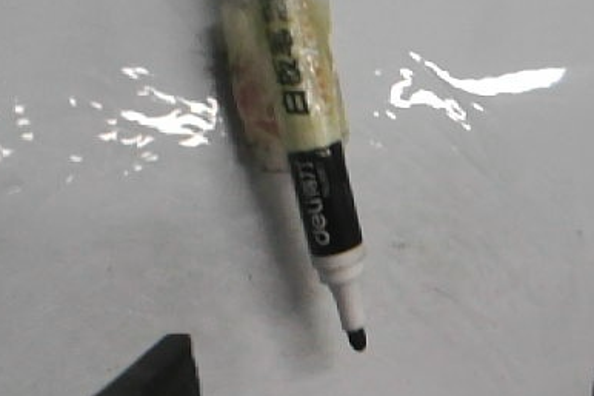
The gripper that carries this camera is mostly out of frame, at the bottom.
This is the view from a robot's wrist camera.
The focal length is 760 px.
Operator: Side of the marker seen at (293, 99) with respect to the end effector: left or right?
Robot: left
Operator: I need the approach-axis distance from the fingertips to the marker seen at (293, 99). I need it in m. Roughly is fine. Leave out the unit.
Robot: 0.08
